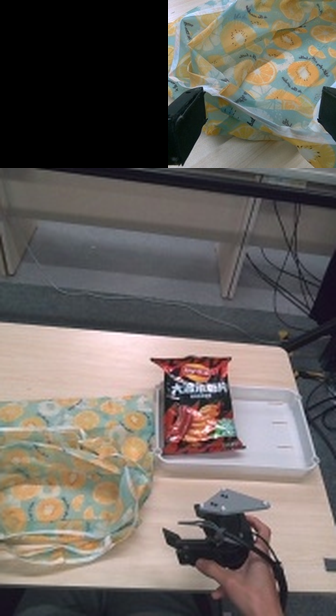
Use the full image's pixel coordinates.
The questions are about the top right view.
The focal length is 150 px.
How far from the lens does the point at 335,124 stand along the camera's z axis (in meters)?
0.081

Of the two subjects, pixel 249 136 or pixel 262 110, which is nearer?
pixel 262 110

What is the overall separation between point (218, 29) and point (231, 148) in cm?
13.9

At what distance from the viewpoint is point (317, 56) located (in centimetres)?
23.8

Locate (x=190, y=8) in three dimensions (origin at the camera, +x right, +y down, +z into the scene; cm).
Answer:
(-13.3, -16.2, 32.2)

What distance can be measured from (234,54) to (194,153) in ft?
0.417

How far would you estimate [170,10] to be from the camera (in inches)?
12.43

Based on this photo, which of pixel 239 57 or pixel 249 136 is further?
pixel 239 57

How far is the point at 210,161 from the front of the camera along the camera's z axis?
16.2 cm

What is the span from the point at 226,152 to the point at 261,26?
17.1 centimetres

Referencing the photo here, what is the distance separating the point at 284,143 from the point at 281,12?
191 mm

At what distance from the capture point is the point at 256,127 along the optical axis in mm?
144

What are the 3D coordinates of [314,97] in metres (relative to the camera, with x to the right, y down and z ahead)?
(0.078, 0.017, 0.189)

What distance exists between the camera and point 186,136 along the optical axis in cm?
7.3

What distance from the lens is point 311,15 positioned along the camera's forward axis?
0.924ft

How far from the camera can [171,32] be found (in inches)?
10.01

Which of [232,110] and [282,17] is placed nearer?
[232,110]
